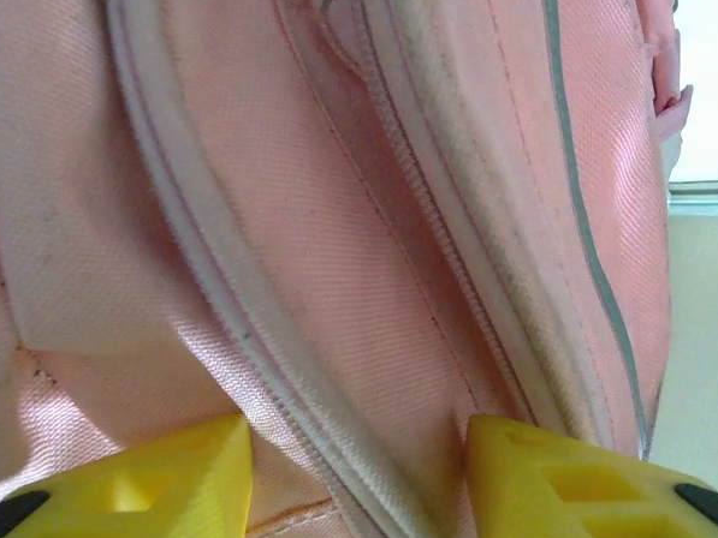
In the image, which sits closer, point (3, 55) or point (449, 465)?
point (3, 55)

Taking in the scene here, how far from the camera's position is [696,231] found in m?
0.697

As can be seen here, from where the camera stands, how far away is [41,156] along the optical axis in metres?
0.063

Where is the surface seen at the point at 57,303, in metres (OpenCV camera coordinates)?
(-0.044, 0.005, 0.068)

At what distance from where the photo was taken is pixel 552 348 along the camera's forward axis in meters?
0.085

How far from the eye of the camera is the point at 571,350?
87 mm

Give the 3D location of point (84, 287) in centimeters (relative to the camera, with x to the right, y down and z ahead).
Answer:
(-4.0, 0.3, 6.8)

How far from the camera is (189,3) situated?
2.73 inches

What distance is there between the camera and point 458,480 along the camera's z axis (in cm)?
9.7

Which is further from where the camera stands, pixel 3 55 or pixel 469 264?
pixel 469 264

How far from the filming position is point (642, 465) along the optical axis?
0.228 feet

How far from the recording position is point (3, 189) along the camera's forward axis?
0.207 ft

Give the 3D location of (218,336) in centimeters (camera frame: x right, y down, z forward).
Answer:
(-2.3, 1.1, 7.6)

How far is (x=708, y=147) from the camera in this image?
0.593 meters

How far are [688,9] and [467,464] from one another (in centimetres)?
48.6

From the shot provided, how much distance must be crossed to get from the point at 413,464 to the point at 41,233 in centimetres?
7.3

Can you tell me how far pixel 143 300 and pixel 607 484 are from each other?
74mm

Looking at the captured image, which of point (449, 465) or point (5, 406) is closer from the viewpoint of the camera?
point (5, 406)

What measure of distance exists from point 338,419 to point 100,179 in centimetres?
5.2
